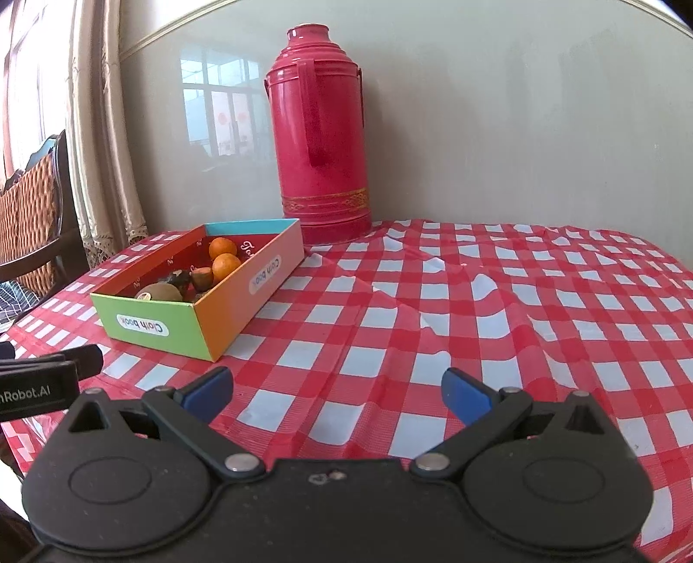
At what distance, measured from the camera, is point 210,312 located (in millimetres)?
248

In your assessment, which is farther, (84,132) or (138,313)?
(84,132)

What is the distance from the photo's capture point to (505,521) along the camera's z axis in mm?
37

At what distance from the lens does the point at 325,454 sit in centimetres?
17.1

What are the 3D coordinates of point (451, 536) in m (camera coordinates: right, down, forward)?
(0.018, 0.037, 0.037)

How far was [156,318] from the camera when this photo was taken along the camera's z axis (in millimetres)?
249

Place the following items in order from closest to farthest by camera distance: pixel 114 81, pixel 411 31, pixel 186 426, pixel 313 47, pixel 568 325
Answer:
pixel 186 426 → pixel 568 325 → pixel 313 47 → pixel 411 31 → pixel 114 81

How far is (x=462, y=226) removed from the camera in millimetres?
516

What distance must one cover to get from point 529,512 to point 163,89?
89.0cm

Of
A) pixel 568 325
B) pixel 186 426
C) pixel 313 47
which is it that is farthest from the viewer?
pixel 313 47

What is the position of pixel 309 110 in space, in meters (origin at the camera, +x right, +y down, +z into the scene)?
(-0.037, -0.240, 0.372)

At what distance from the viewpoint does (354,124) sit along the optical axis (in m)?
0.435

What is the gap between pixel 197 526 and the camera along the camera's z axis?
38 mm

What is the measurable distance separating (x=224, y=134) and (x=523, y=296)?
2.089 ft

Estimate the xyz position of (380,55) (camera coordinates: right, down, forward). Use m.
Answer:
(0.076, -0.425, 0.457)

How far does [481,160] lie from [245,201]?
0.486 meters

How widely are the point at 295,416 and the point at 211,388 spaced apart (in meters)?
0.107

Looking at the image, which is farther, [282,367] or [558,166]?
[558,166]

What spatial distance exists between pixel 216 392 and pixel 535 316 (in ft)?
0.922

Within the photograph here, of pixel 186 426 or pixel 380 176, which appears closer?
pixel 186 426

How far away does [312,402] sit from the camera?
212 millimetres

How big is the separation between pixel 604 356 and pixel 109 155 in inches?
38.86

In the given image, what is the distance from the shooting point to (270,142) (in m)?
0.589
